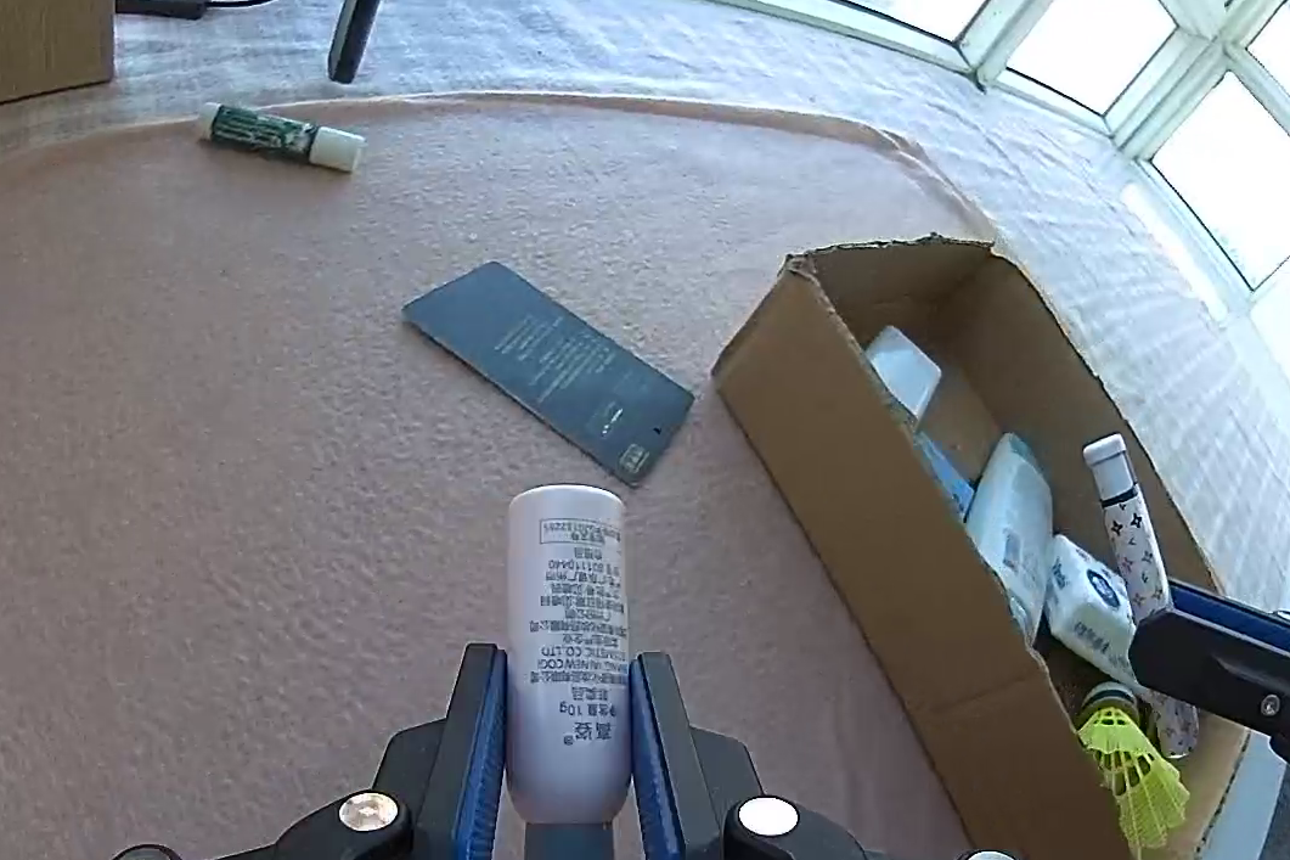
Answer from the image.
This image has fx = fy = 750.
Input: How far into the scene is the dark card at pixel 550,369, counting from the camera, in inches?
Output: 10 inches.
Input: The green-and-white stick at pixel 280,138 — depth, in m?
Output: 0.26 meters.
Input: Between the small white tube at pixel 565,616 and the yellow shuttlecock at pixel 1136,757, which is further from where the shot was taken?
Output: The yellow shuttlecock.
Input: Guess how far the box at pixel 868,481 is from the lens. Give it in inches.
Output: 9 inches.
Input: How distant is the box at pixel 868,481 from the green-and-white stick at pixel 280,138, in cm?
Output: 25 centimeters.
